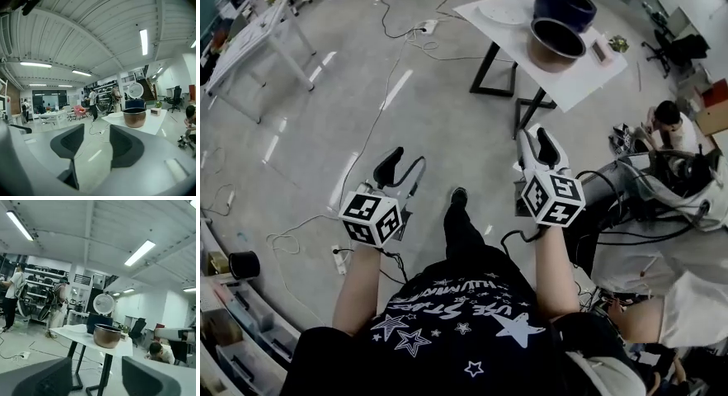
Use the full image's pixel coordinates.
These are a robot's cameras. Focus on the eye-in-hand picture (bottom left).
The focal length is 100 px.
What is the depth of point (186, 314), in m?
3.573
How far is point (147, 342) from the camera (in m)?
3.372
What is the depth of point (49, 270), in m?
3.414
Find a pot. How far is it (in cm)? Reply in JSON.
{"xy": [106, 335], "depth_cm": 67.7}
